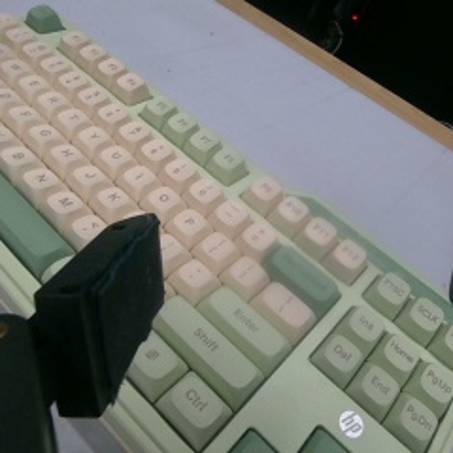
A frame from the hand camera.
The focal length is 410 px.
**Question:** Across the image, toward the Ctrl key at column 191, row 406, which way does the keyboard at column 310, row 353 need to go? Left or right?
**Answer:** left

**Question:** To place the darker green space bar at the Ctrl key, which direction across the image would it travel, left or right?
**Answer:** right

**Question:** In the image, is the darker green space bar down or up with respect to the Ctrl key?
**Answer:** up

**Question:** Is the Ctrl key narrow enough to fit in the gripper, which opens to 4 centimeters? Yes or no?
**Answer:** yes

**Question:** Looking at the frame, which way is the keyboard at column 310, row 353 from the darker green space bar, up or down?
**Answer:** down

